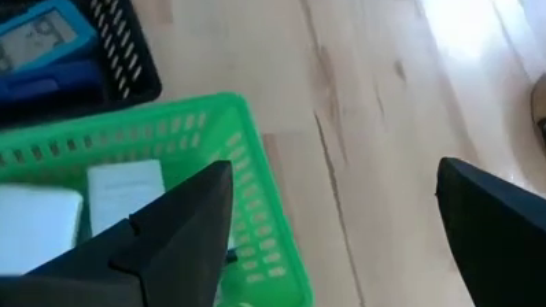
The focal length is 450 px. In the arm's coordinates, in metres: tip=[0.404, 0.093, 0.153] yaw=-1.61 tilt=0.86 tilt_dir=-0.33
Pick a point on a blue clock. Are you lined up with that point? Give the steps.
Blue clock: pixel (24, 34)
Where the gripper would land if lowered straight down: (226, 261)
Offset right in the picture ≈ -0.123 m
Offset up in the picture ≈ 0.108 m
Picture right, in the arm's axes = (cos(yaw), sin(yaw)) = (cos(-1.61), sin(-1.61)) = (-0.039, -0.999)
Picture up, in the arm's axes = (-sin(yaw), cos(yaw)) = (0.999, -0.039)
Move = offset right · picture right + offset up · picture up = -0.123 · (-0.039, -0.999) + 0.108 · (0.999, -0.039) = (0.113, 0.119) m
New position = tip + move = (0.404, 0.093) + (0.113, 0.119) = (0.517, 0.212) m
Length of the move = √(0.113² + 0.119²) = 0.164 m
Lined up (within 0.02 m)? 0.164 ≥ 0.02, so no
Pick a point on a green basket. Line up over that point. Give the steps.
Green basket: pixel (265, 209)
Where the gripper would land if lowered straight down: (226, 261)
Offset right in the picture ≈ 0.009 m
Offset up in the picture ≈ 0.019 m
Picture right, in the arm's axes = (cos(yaw), sin(yaw)) = (cos(-1.61), sin(-1.61)) = (-0.039, -0.999)
Picture up, in the arm's axes = (-sin(yaw), cos(yaw)) = (0.999, -0.039)
Move = offset right · picture right + offset up · picture up = 0.009 · (-0.039, -0.999) + 0.019 · (0.999, -0.039) = (0.019, -0.010) m
New position = tip + move = (0.404, 0.093) + (0.019, -0.010) = (0.423, 0.083) m
Length of the move = √(0.019² + (-0.010)²) = 0.021 m
Lined up already (within 0.02 m)? 0.021 ≥ 0.02, so no
